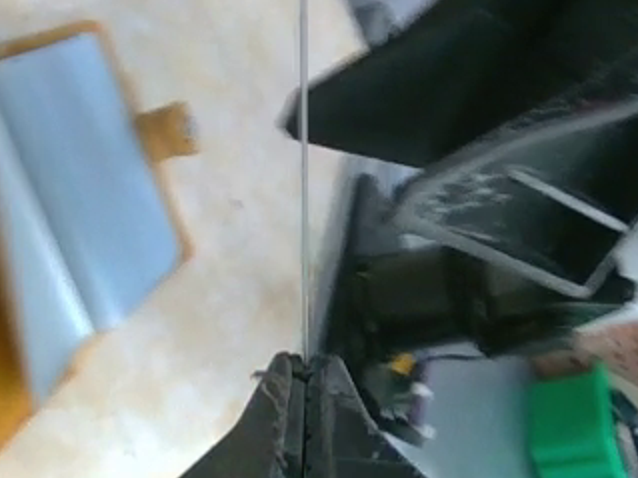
Query: Could you work out the distance between the surface at x=123, y=229 and the surface at x=467, y=341? No need to be exact.
Result: approximately 25 centimeters
Query: More than 40 centimeters between the camera and the surface at x=633, y=397? Reply YES or NO.
Result: YES
Query: How far is the surface at x=431, y=369 from me, looking through this camera? No need to be exact.
Result: approximately 64 centimeters
